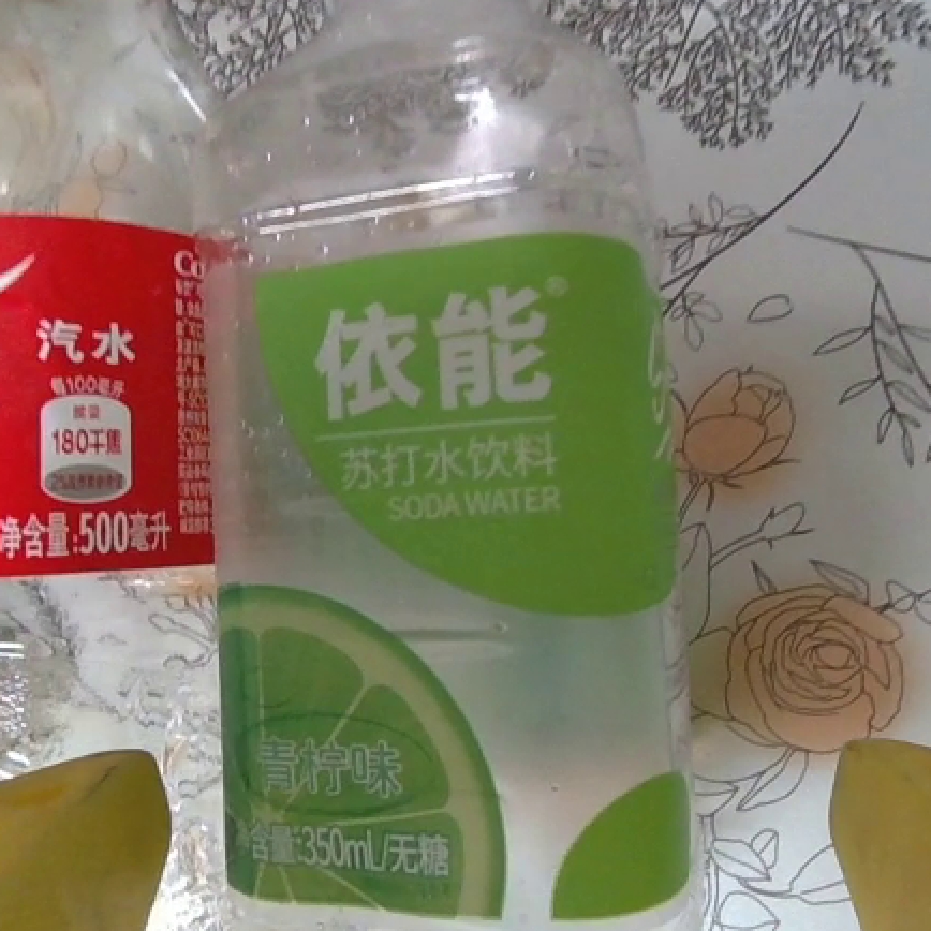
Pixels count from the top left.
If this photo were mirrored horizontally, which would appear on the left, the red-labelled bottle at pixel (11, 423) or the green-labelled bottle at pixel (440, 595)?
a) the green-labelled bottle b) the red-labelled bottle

a

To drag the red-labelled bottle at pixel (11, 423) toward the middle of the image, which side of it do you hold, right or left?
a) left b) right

b

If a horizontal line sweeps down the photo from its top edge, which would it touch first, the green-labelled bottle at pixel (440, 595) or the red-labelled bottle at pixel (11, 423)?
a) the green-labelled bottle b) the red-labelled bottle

b

